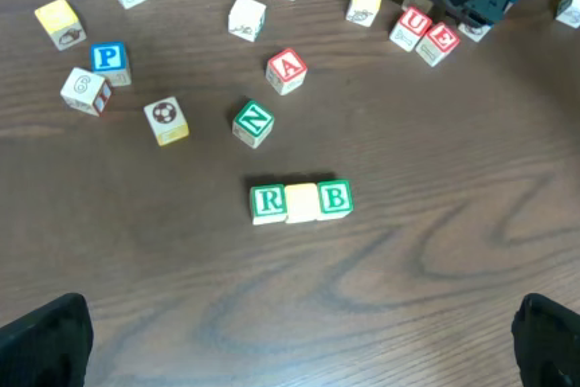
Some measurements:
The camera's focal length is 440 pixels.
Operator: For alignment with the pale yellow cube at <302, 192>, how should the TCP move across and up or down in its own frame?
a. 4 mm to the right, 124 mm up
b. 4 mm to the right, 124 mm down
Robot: b
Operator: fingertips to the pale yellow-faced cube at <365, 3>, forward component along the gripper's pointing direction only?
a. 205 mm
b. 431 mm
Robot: b
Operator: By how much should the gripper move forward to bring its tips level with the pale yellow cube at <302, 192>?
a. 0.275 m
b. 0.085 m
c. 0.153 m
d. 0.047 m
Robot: a
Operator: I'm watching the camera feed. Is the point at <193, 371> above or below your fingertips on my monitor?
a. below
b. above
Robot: a
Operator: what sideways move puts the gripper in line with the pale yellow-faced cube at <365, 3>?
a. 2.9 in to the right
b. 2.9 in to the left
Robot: a
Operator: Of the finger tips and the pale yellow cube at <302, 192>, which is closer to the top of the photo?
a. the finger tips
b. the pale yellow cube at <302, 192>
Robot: b
